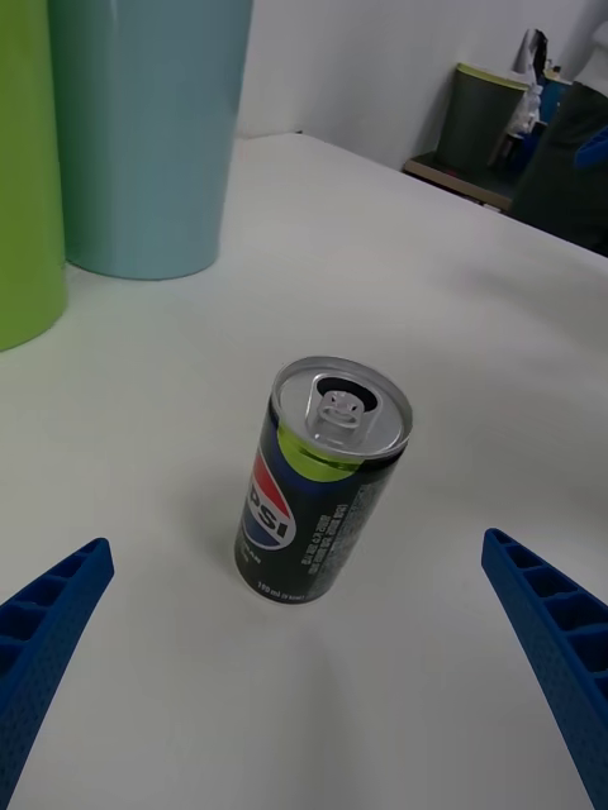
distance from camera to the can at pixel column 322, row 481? 16.8 centimeters
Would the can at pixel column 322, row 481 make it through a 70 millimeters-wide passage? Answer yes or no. Yes
